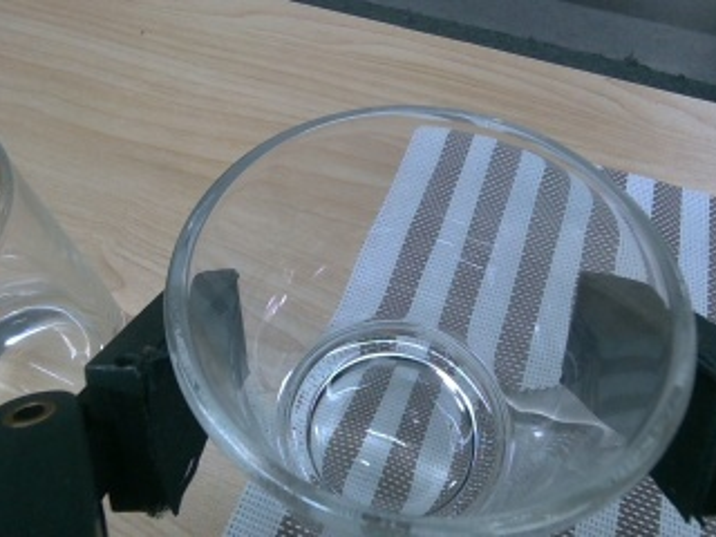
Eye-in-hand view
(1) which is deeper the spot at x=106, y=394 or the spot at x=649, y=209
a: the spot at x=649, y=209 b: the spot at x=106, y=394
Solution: a: the spot at x=649, y=209
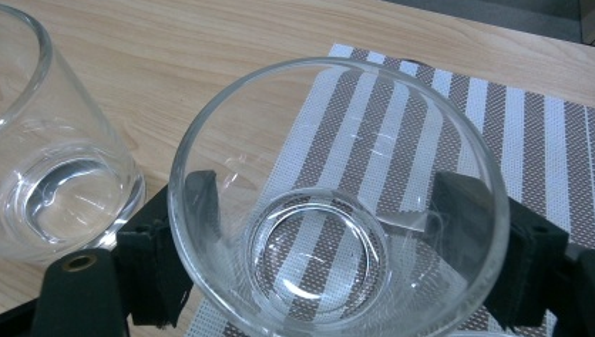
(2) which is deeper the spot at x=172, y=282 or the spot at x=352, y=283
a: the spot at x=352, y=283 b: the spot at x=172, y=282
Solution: a: the spot at x=352, y=283
